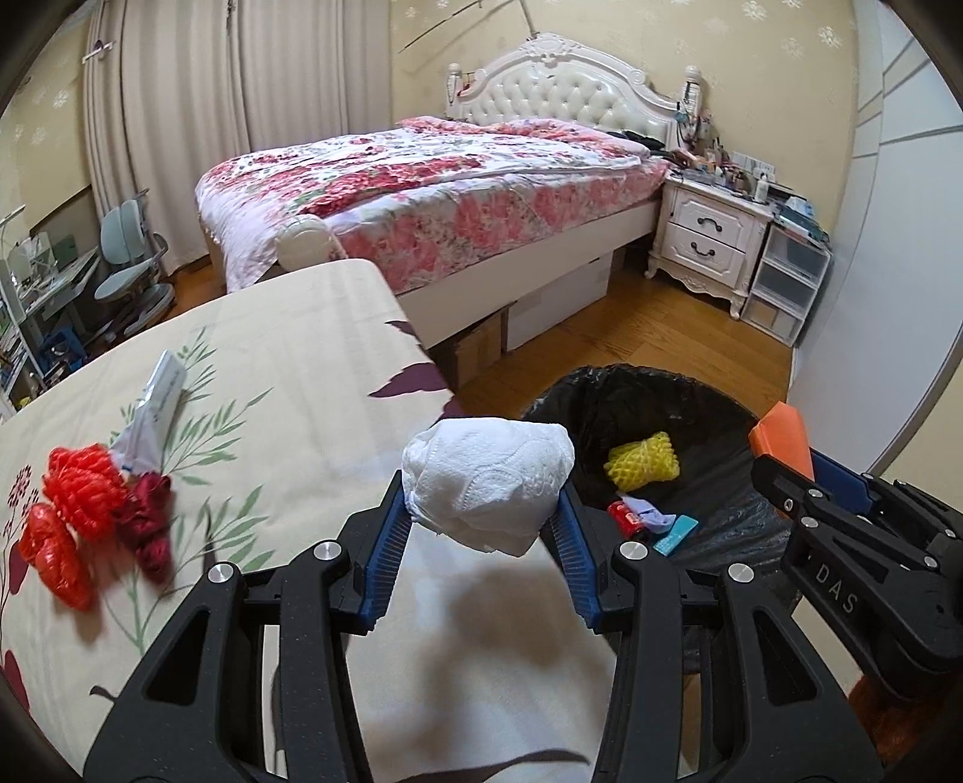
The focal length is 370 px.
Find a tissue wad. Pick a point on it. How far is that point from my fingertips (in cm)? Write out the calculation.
Where the fingertips would meet: at (482, 486), depth ≈ 13.1 cm
Tissue wad: at (488, 482), depth ≈ 9.1 cm
Ahead = object depth - fingertip depth = 9.1 - 13.1 = -4.0 cm
Right of the fingertips ≈ 0.2 cm
Down from the fingertips ≈ -1.1 cm
Straight-line distance = sqrt(ahead^2 + right^2 + down^2) = sqrt((-4.0)^2 + 0.2^2 + (-1.1)^2) = 4.2 cm
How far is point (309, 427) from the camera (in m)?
0.192
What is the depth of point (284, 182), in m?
0.756
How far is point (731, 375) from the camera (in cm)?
118.3
